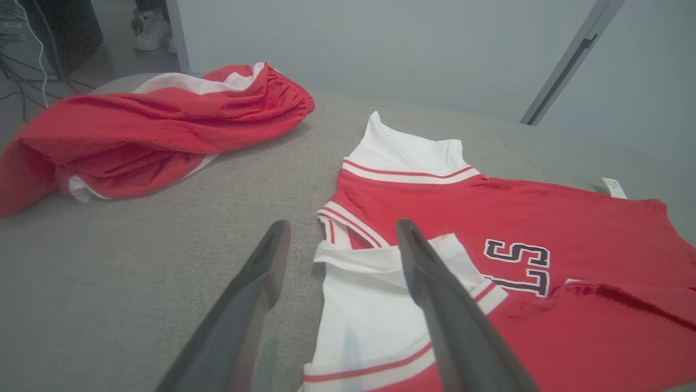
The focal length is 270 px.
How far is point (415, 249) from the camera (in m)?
0.09
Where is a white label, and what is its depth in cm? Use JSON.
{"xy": [612, 184], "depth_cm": 35.6}
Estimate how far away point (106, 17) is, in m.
1.67
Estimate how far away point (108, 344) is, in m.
0.16
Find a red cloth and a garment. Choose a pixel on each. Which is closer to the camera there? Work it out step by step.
Red cloth: at (129, 140), depth ≈ 19.5 cm
Garment: at (583, 252), depth ≈ 25.9 cm
Depths: 19.5 < 25.9
Closer to the camera: red cloth
